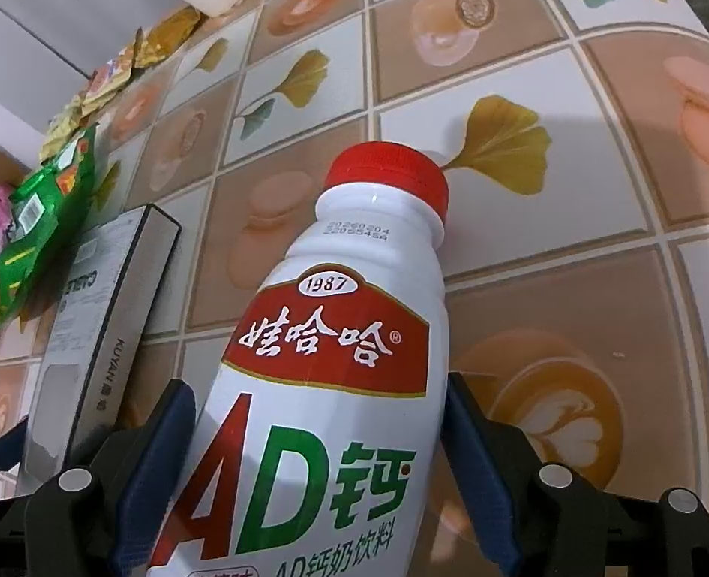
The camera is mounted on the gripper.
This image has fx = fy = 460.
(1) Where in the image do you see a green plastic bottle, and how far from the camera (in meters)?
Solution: not in this picture
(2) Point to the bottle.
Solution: 307,454
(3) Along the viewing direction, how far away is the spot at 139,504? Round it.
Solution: 0.07 meters
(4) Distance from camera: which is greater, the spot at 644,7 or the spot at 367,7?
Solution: the spot at 367,7
